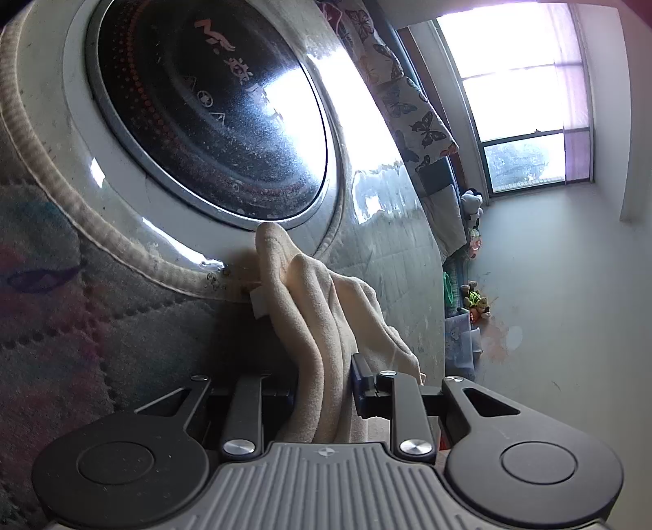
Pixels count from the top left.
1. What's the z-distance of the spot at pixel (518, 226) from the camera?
98.8 inches
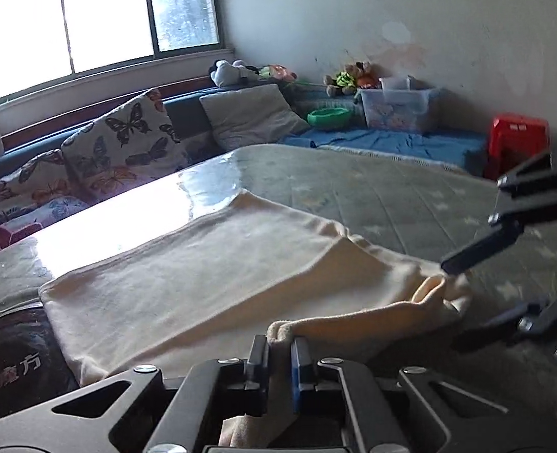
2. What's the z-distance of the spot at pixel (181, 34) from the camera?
112.1 inches
